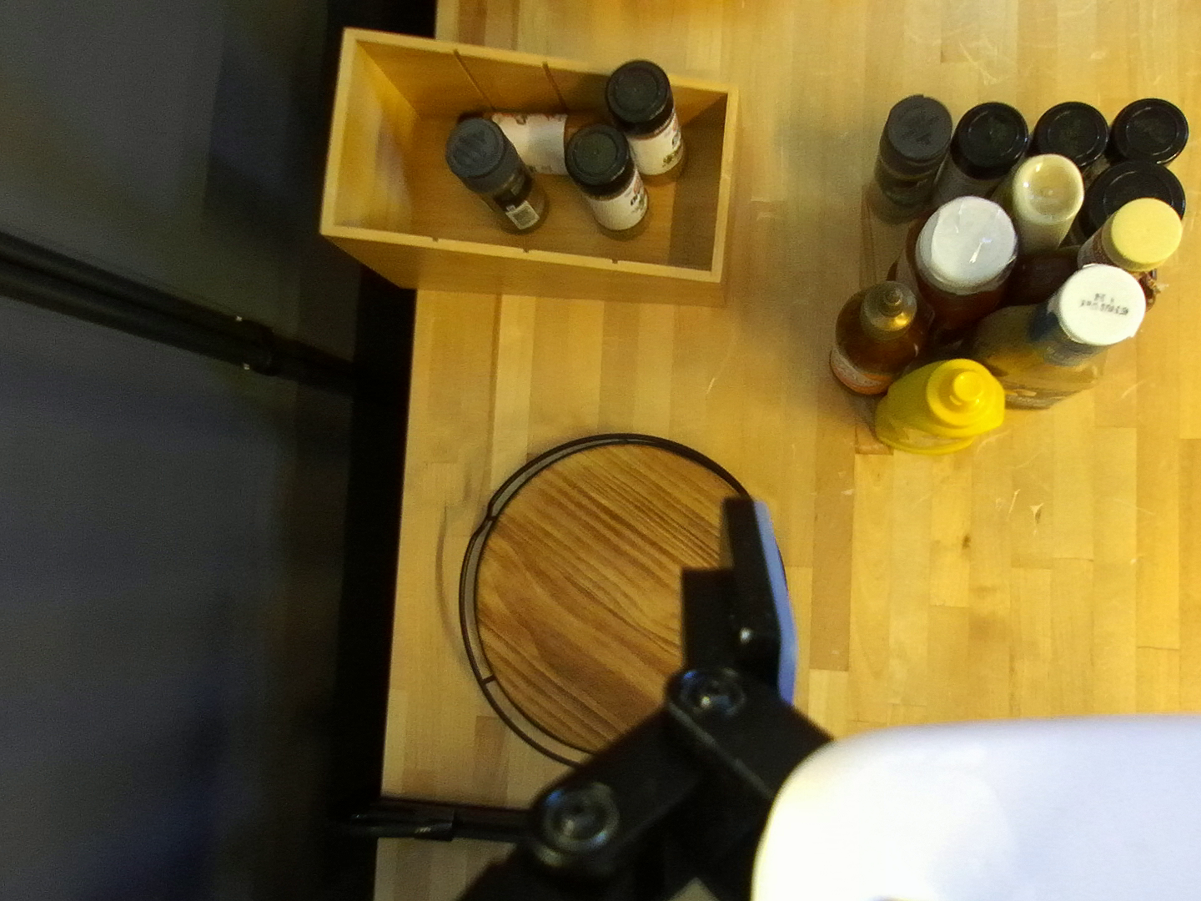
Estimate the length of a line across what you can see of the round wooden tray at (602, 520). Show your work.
Physical span ≈ 24.1 cm
Edge pixels: (520, 735), (642, 435)
Span in pixels = √((642 - 520)² + (735 - 435)²) = 324 px
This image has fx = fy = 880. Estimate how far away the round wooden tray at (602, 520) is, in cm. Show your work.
Depth = focal length · physical span / span in pixels = 880 · 24.1 / 324 = 65.5 cm
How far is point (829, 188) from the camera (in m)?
0.676
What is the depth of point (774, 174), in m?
0.683
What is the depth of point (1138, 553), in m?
0.621
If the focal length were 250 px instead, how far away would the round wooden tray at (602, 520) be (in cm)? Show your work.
Depth = focal length · physical span / span in pixels = 250 · 24.1 / 324 = 18.6 cm
